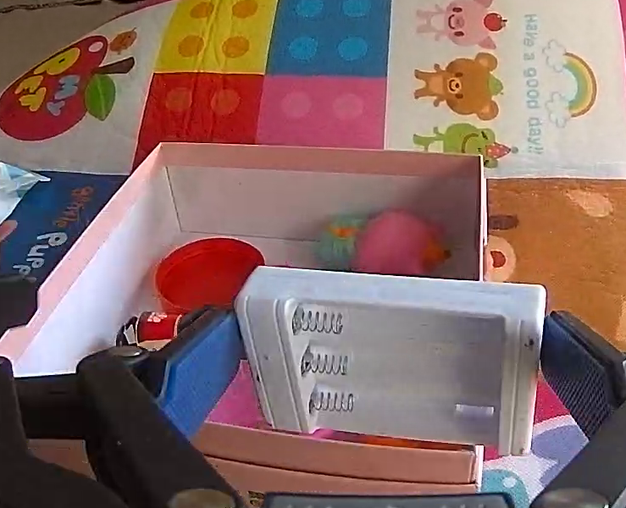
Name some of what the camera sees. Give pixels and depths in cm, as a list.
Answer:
- white battery case [406,358]: 13.0 cm
- pink ball [397,240]: 34.5 cm
- red lid [208,266]: 37.5 cm

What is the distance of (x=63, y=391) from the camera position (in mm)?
91

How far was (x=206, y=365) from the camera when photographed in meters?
0.121

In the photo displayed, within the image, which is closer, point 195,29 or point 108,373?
point 108,373

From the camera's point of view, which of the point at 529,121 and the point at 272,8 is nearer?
the point at 529,121

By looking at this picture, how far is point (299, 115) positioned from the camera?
49.6 cm

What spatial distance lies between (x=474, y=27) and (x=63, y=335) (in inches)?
15.77

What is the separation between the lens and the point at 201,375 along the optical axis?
11.9cm

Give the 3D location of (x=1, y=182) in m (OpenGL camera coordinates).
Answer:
(-0.245, 0.048, -0.449)

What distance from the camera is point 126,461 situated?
7.0 cm

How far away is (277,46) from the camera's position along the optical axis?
515mm

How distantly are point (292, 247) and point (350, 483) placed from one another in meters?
0.204

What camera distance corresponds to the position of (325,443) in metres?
0.204

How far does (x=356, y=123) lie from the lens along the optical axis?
490mm

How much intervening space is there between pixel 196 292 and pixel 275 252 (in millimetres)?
58

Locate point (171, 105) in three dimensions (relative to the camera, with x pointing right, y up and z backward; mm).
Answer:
(-120, 121, -509)

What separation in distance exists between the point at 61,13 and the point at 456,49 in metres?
1.034
